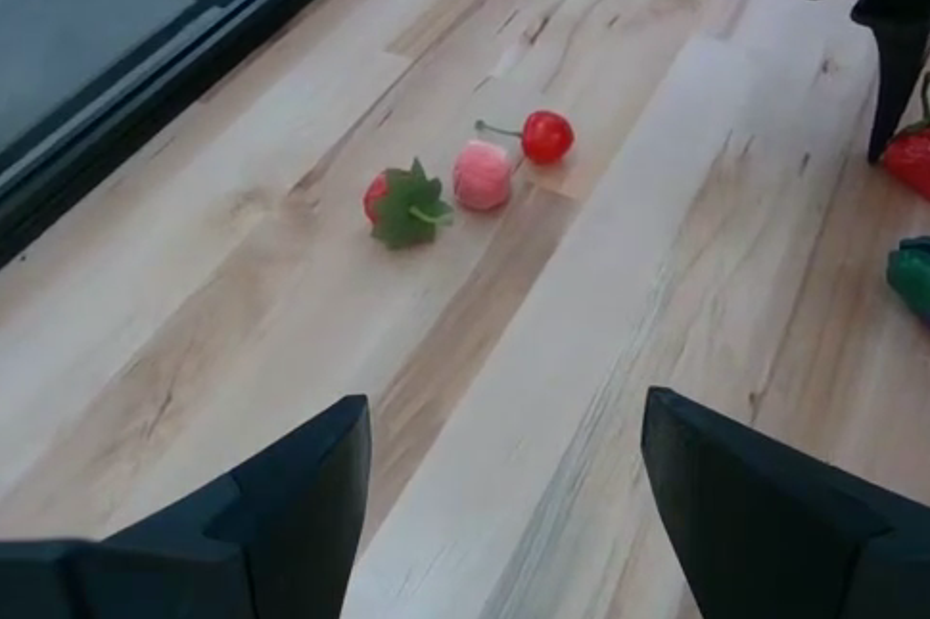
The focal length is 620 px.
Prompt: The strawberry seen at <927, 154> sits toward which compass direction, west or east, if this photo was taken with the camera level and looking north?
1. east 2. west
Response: 1.

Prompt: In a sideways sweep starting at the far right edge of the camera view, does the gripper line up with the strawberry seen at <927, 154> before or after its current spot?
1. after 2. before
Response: 2.

